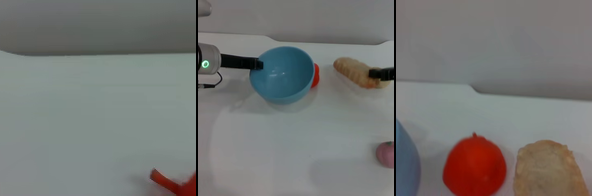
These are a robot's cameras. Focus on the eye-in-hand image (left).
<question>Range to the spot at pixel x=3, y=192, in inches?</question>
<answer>About 12.2 in.</answer>
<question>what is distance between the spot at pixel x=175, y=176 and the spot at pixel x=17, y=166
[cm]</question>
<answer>Estimated: 9.5 cm.</answer>
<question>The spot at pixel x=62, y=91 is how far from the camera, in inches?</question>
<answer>I'd estimate 14.4 in.</answer>
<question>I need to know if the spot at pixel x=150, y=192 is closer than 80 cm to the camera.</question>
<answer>yep</answer>
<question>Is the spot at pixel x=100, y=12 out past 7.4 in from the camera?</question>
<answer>yep</answer>
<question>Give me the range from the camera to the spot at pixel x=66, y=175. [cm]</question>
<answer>33.0 cm.</answer>
